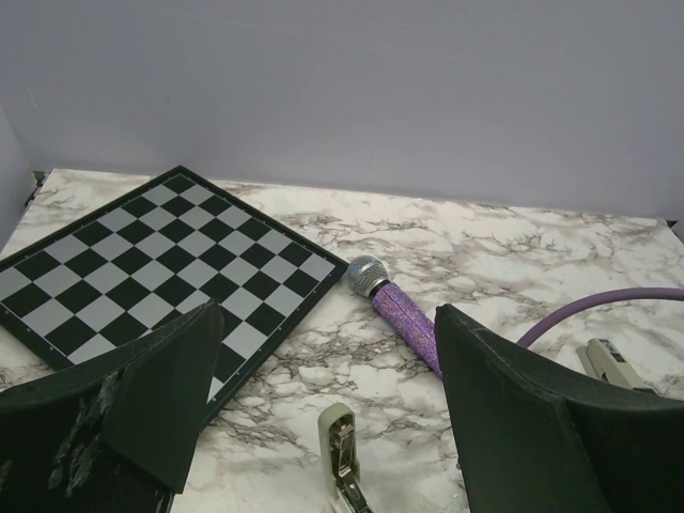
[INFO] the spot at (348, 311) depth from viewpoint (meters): 0.543
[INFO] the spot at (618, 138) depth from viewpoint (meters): 0.696
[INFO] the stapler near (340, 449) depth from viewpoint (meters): 0.345
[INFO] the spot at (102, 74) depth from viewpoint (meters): 0.548
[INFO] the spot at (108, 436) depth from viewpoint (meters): 0.079
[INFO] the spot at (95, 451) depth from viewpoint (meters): 0.075
